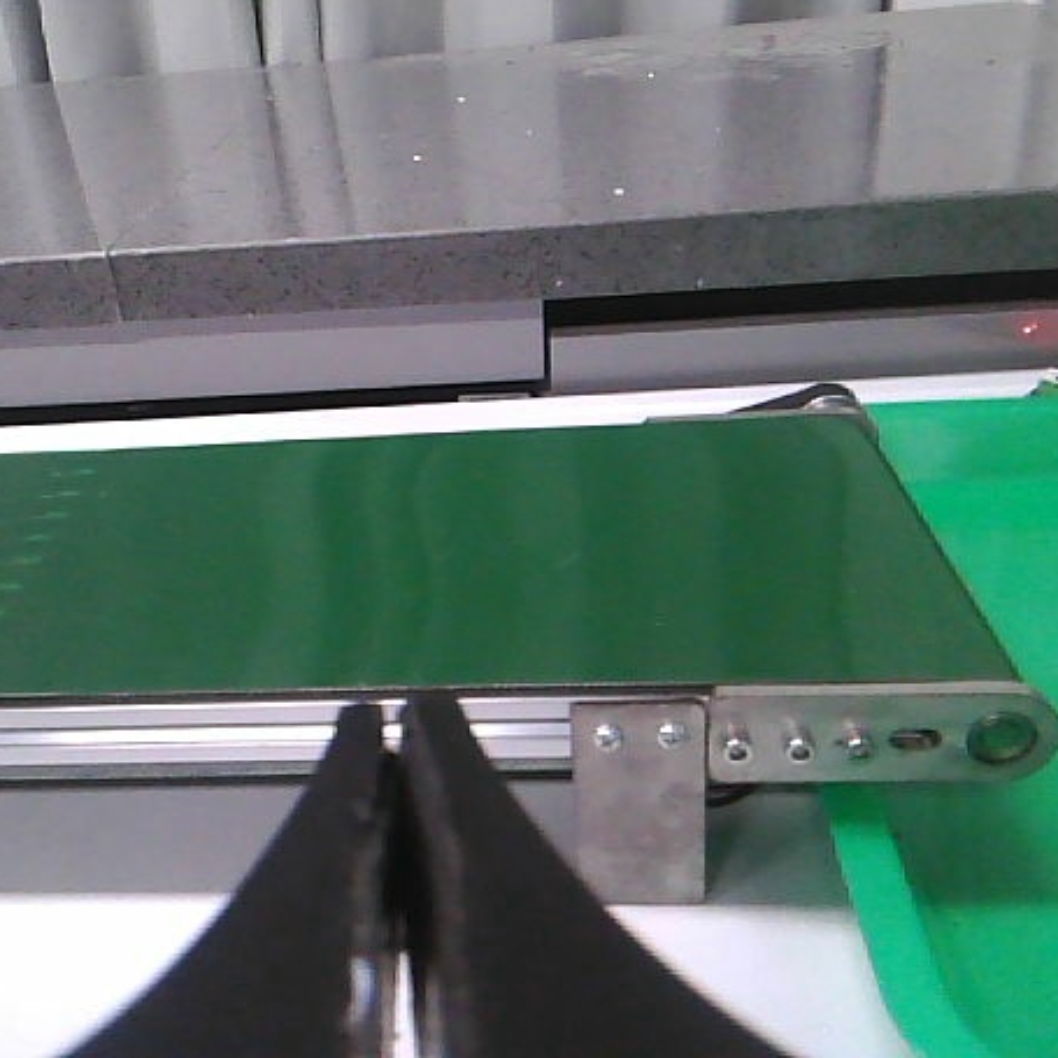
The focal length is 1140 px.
I want to know how far the metal bracket at (640, 791) is from the green conveyor belt at (303, 570).
11.9 centimetres

What's the depth of the green conveyor belt in this frame?
35.4 centimetres

I'm about to grab the metal bracket. How wide is it?
3.3 centimetres

Estimate how far from the lens the metal bracket is.
29.9 centimetres

